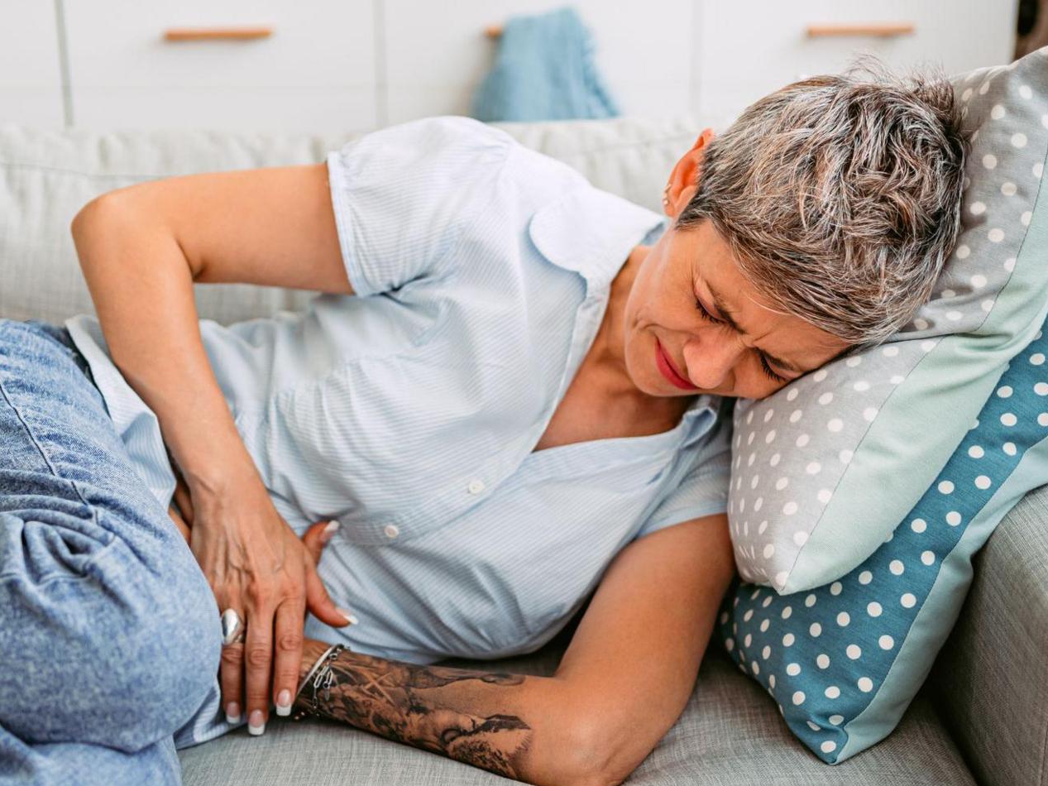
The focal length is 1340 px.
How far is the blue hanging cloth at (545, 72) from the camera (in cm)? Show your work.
Edges: (471, 111), (619, 111)
True size: about 29.9 cm
Apparent size = 619 - 471 = 148 px
Distance = focal length * true size / apparent size = 1340 * 29.9 / 148 = 270.7 cm
